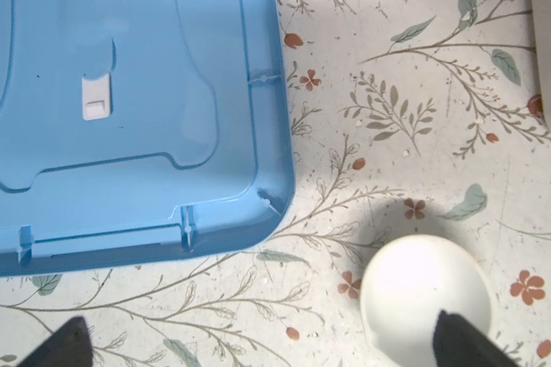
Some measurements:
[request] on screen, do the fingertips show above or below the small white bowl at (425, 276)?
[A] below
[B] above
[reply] A
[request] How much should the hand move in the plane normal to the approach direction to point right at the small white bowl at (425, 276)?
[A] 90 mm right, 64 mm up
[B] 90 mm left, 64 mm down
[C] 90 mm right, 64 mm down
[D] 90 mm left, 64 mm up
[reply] C
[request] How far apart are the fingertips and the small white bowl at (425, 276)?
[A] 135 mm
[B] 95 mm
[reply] A
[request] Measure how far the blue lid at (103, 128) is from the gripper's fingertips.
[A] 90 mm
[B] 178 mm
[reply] B
